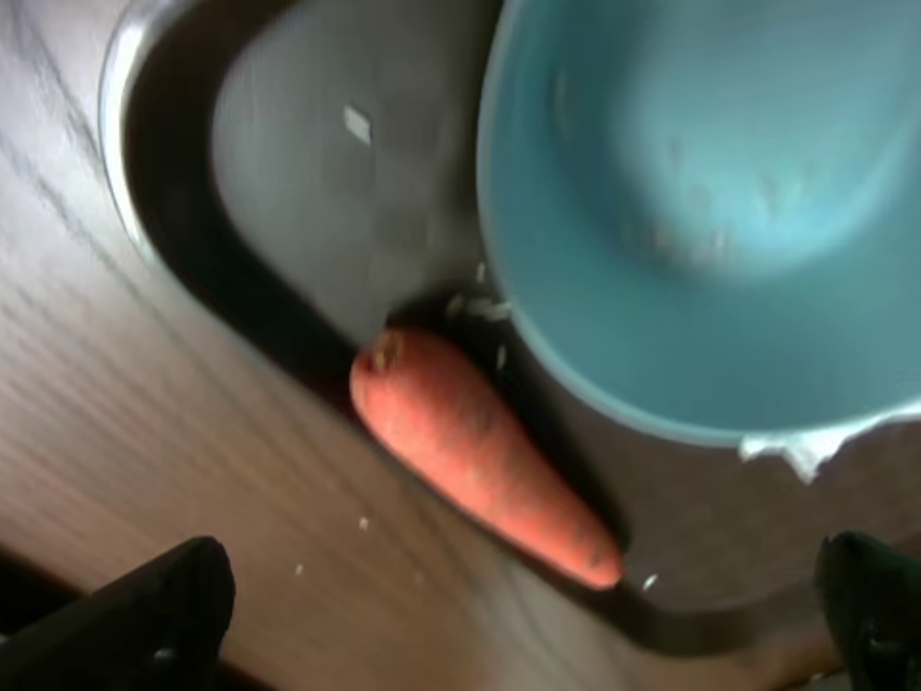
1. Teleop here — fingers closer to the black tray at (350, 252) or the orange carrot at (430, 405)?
the orange carrot
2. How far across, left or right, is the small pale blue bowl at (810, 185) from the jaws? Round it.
right by 7 centimetres
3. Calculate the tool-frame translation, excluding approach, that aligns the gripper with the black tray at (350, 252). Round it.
left by 4 centimetres / up by 3 centimetres
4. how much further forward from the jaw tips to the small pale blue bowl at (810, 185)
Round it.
about 7 centimetres
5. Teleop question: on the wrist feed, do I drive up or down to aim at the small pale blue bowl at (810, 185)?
up
